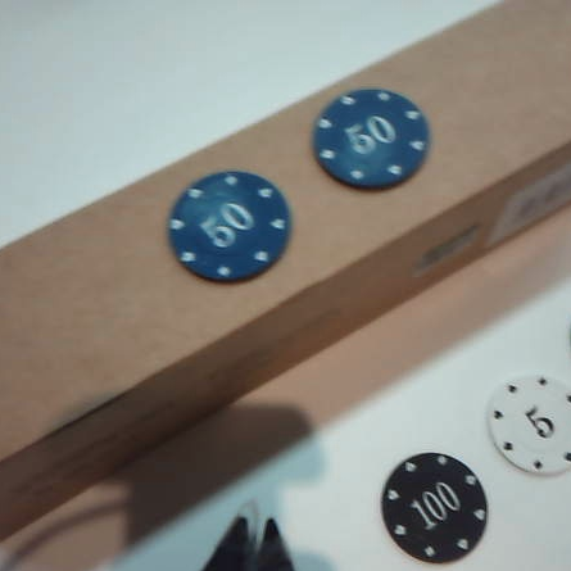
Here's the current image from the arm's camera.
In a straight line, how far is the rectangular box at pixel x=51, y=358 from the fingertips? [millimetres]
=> 103 millimeters
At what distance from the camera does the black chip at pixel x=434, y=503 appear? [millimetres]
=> 218 millimeters
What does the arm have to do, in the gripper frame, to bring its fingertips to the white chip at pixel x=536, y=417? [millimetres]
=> right: 97 millimeters, down: 68 millimeters and forward: 116 millimeters
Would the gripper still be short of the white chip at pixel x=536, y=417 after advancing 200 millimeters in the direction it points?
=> no
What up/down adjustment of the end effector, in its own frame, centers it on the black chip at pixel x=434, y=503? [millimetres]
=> down: 90 millimeters
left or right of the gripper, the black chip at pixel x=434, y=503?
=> right
